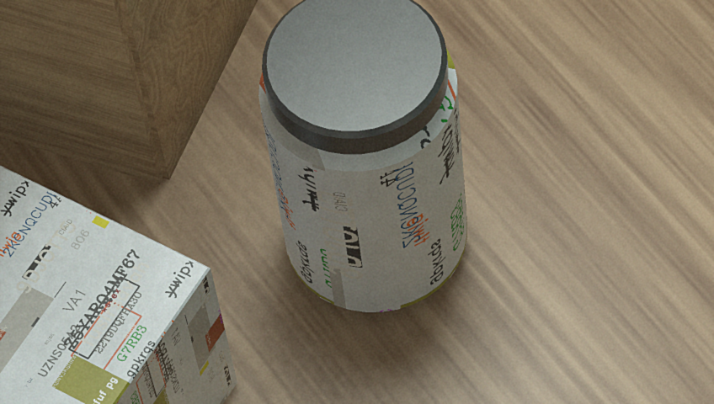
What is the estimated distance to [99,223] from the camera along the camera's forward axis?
102.3 centimetres

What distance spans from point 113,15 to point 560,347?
225 millimetres

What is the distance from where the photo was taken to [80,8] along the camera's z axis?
3.421 ft

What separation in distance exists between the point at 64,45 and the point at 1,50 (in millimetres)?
36

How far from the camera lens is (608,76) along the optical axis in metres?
1.154

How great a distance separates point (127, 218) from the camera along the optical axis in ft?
3.720

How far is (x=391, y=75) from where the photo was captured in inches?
39.38

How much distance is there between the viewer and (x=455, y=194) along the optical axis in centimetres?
106.1

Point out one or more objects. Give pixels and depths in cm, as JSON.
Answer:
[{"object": "jar", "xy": [365, 150], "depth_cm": 99.7}]

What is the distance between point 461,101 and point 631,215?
92 millimetres

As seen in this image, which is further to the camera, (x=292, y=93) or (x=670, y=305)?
(x=670, y=305)

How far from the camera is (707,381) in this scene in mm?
1074

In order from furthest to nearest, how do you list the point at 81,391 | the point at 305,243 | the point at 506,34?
the point at 506,34 > the point at 305,243 > the point at 81,391

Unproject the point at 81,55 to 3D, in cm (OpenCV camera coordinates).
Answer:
(-11.0, -5.9, 107.3)

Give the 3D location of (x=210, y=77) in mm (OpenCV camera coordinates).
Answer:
(-63, -54, 1155)

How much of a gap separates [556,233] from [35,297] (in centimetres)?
23.1

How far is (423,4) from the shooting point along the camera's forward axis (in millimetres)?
1181

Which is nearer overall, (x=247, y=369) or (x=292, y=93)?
(x=292, y=93)
